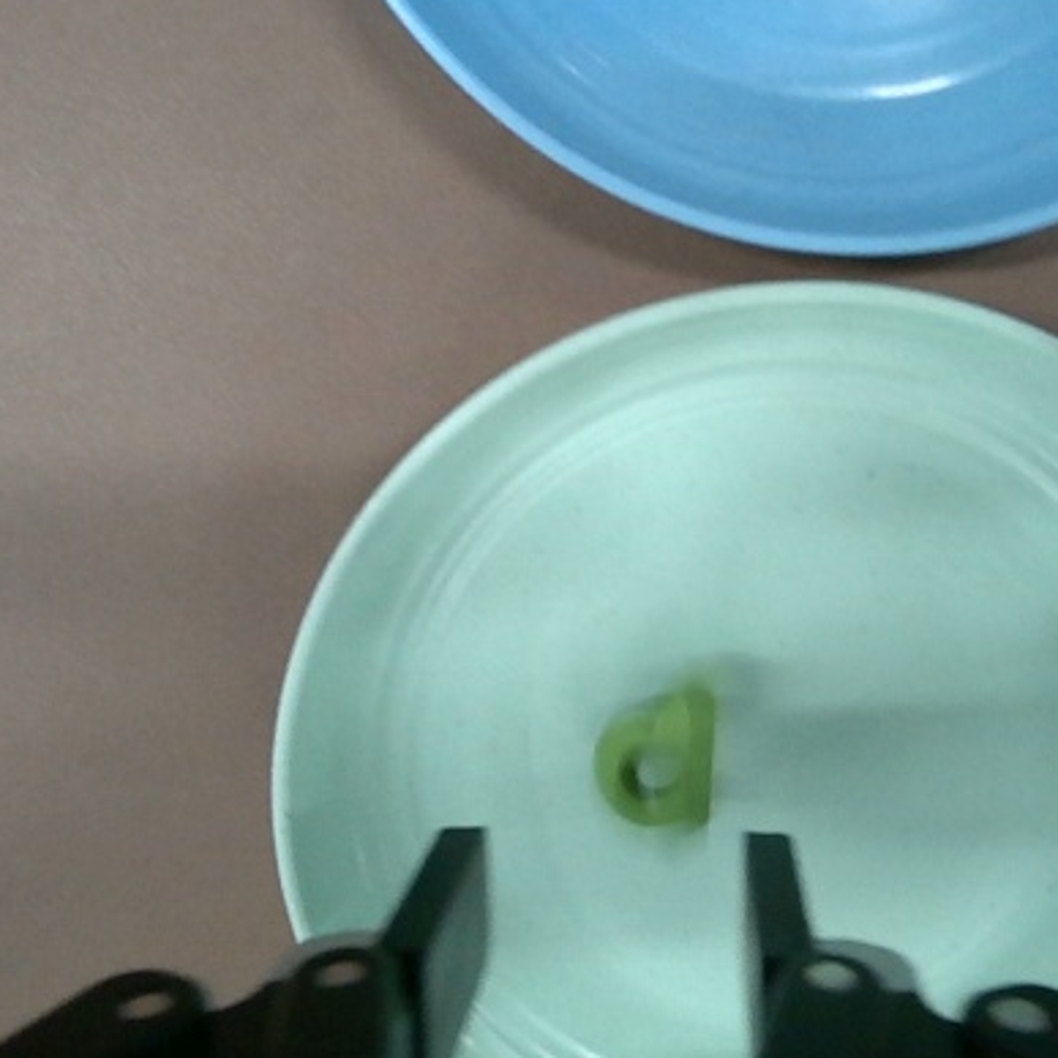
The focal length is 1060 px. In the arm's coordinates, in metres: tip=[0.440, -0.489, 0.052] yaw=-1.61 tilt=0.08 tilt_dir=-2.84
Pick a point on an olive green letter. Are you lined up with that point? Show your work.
Olive green letter: pixel (663, 762)
Going straight down, the gripper lands at: (620, 812)
Error right in the picture ≈ 0.009 m
Error up in the picture ≈ 0.007 m
Picture right, in the arm's axes = (cos(yaw), sin(yaw)) = (cos(-1.61), sin(-1.61)) = (-0.039, -0.999)
Picture up, in the arm's axes = (-sin(yaw), cos(yaw)) = (0.999, -0.039)
Move = error right × picture right + error up × picture up = 0.009 × (-0.039, -0.999) + 0.007 × (0.999, -0.039) = (0.007, -0.009) m
Target = tip + move = (0.440, -0.489) + (0.007, -0.009) = (0.447, -0.498) m
Distance to move = √(0.007² + (-0.009)²) = 0.011 m
Lined up (within 0.02 m)? 0.011 < 0.02, so yes
